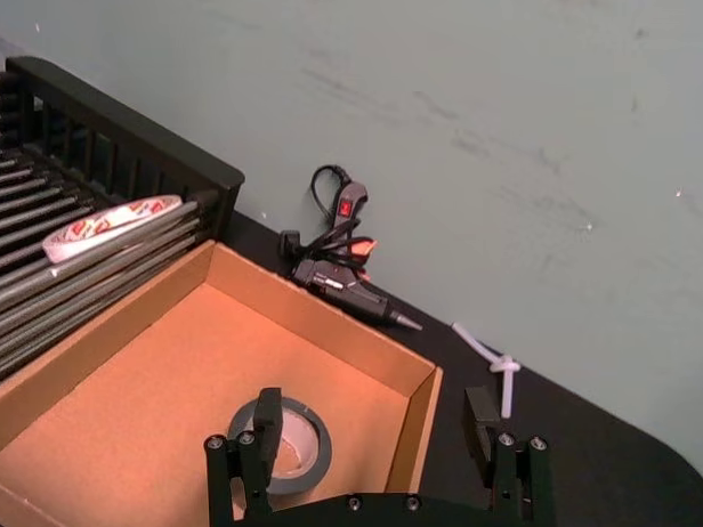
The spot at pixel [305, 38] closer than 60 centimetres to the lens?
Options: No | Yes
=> Yes
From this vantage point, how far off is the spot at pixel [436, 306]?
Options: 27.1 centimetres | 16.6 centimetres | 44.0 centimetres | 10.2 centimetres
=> 44.0 centimetres
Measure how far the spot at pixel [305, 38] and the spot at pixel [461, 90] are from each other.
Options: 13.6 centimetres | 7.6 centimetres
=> 13.6 centimetres
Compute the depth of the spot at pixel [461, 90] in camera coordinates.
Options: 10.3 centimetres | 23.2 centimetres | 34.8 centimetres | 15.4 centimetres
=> 34.8 centimetres
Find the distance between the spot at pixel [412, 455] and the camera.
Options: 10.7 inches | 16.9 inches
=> 10.7 inches
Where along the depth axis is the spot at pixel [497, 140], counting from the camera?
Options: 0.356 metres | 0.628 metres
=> 0.356 metres
